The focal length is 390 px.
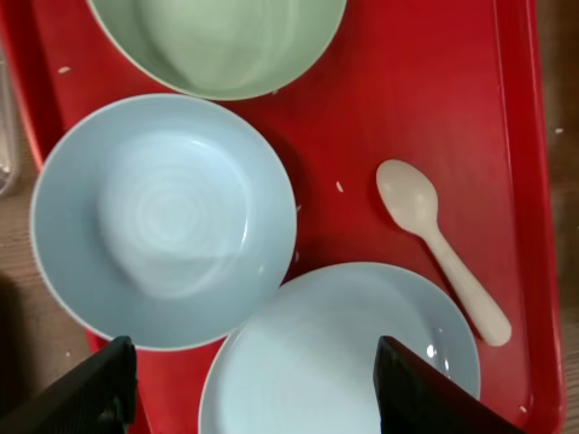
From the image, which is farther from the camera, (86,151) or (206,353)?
(206,353)

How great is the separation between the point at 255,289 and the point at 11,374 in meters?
0.15

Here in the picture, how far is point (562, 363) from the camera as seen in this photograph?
0.29 metres

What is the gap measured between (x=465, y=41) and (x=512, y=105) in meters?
0.05

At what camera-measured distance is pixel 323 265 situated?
0.25 metres

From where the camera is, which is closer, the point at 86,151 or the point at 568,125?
the point at 86,151

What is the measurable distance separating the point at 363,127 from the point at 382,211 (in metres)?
0.06

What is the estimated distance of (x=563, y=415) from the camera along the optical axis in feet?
0.98

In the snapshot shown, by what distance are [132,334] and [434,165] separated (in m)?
0.21

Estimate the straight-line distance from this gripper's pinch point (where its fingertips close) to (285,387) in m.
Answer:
0.17

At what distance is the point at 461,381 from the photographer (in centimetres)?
27.1

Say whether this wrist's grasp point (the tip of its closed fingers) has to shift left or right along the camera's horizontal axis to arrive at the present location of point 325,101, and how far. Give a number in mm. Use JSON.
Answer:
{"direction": "right", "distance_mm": 29}

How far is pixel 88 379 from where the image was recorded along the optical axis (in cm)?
6.8

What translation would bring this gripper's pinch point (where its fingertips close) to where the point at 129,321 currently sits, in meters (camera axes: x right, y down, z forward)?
(-0.072, 0.019, 0.096)

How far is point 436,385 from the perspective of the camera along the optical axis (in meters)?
0.07

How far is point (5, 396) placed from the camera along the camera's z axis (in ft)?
0.69

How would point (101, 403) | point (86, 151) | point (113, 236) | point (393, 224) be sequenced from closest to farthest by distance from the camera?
point (101, 403) < point (86, 151) < point (113, 236) < point (393, 224)

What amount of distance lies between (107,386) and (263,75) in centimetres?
18.1

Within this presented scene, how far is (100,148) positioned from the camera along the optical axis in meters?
0.19

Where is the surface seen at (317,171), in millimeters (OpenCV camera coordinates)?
(17, -27, 240)

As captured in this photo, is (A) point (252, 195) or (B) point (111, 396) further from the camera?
(A) point (252, 195)

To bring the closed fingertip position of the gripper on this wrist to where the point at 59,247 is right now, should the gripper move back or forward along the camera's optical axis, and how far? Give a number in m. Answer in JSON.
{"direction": "forward", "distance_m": 0.080}

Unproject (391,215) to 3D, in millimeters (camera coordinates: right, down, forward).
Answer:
(63, -1, 251)

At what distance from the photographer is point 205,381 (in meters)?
0.22

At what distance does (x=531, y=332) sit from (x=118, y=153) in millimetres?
307

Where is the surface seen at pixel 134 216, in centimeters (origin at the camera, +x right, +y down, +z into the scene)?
(-8.7, 0.0, 21.3)

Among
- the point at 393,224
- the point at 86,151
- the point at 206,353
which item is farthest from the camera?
the point at 393,224
